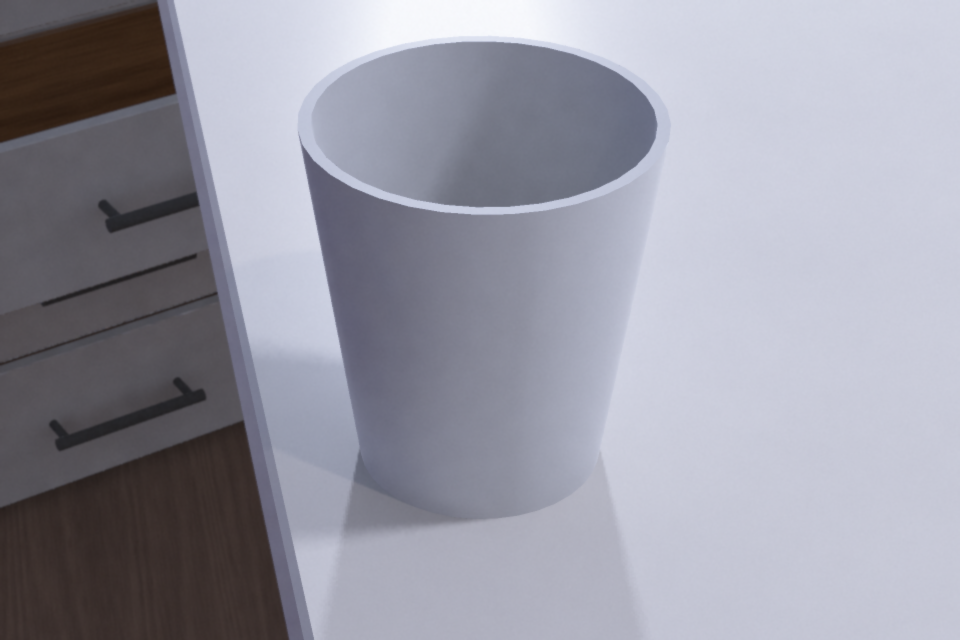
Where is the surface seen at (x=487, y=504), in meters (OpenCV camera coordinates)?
(0.002, 0.043, 0.542)

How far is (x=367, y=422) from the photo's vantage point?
1.784 ft

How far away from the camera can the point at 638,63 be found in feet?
2.432

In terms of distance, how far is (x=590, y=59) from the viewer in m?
0.544

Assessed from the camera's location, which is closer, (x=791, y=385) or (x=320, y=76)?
(x=791, y=385)

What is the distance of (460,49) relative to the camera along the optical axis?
0.552 m

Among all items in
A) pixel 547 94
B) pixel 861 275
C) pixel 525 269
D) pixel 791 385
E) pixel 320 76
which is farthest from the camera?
pixel 320 76

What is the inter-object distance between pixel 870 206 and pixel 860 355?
0.254 ft

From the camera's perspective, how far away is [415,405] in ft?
1.724

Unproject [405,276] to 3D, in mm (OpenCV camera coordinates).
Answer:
(-16, -9, 501)

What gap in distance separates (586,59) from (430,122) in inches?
1.63

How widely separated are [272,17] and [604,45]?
0.110 meters

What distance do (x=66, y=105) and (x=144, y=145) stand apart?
0.207 metres

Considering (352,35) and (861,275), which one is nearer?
(861,275)

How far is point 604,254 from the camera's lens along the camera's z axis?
1.656ft

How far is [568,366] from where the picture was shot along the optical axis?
0.521 m

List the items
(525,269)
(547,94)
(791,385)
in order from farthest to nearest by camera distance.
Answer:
(791,385) > (547,94) > (525,269)

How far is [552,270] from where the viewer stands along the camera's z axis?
19.62 inches

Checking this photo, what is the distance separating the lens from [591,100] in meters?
0.548

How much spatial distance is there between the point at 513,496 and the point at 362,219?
83 mm

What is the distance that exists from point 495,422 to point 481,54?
9.1 centimetres

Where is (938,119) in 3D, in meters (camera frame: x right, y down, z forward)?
(0.141, -0.062, 0.712)
